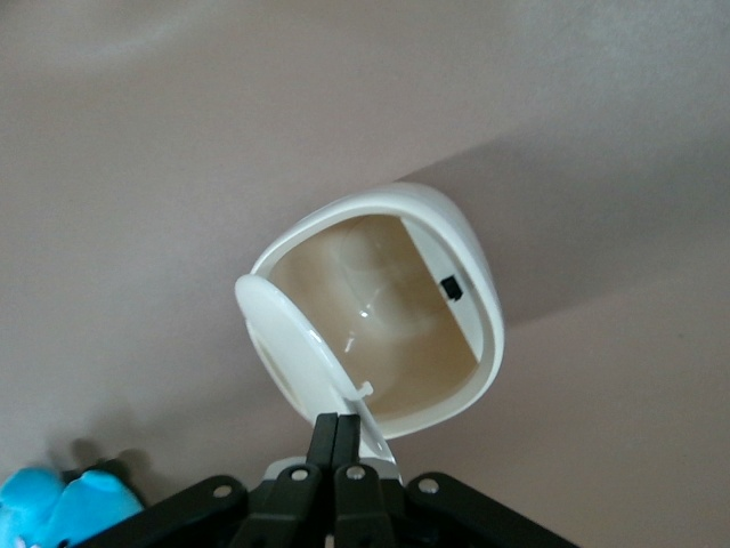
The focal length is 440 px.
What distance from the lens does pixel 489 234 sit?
332mm

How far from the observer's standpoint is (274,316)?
7.17 inches

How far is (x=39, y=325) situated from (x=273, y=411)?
0.882 feet

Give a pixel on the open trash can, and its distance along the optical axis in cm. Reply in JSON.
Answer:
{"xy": [388, 308], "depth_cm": 35.8}

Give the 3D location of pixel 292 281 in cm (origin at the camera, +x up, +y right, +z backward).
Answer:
(-0.5, -5.7, -32.0)

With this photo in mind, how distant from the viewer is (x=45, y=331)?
18.11 inches

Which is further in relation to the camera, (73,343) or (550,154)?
(73,343)

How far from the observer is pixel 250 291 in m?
0.188

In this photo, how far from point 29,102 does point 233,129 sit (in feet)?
0.642

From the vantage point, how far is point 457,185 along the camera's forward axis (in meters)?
0.327

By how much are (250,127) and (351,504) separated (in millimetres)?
318

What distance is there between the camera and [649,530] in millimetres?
373

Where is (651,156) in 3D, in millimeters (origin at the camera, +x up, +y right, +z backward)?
(80, 190, -294)

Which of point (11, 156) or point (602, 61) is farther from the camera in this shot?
point (11, 156)

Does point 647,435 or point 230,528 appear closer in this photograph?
point 230,528

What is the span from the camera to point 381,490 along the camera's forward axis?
0.101 metres

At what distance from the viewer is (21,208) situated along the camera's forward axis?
0.419m

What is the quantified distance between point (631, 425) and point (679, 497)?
77 mm
